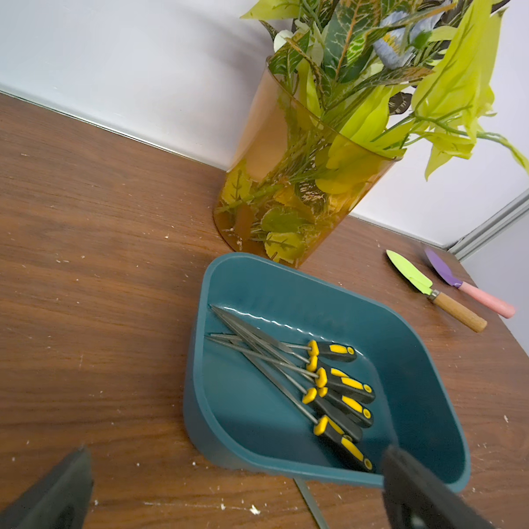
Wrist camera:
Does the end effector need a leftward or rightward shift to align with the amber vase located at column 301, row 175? right
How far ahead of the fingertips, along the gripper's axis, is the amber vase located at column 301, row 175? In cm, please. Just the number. 26
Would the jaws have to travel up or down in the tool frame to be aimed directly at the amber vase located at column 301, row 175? up
